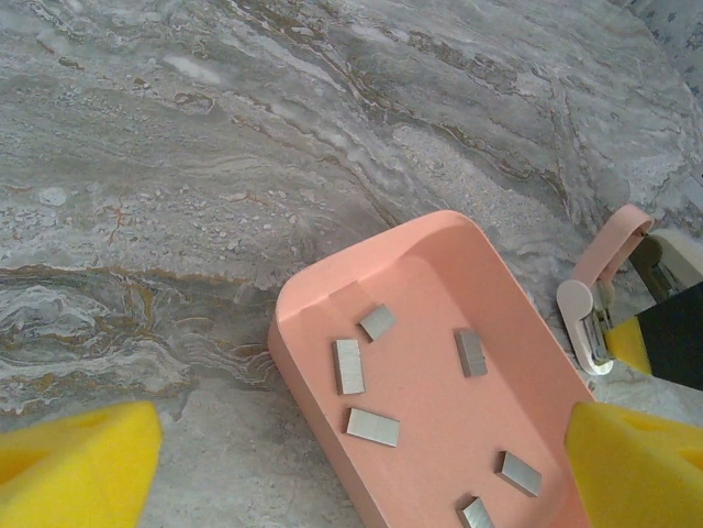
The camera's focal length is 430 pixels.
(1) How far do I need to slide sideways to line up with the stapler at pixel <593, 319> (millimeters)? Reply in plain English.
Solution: To line the gripper up with the stapler at pixel <593, 319>, it needs to move 152 mm to the right.
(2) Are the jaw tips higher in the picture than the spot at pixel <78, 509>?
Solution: Yes.
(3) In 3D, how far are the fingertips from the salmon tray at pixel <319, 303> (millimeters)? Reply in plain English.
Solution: The gap from the gripper tips to the salmon tray at pixel <319, 303> is around 136 mm.
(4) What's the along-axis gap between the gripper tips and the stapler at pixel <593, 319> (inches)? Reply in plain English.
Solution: Only counting the approach direction, the stapler at pixel <593, 319> is forward of the fingertip plane by 6.7 in.
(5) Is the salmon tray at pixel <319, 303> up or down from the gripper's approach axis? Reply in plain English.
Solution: To aim directly at the salmon tray at pixel <319, 303>, the end effector must shift, in its own frame, down.
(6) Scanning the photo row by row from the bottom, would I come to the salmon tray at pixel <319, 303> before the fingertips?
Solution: No.
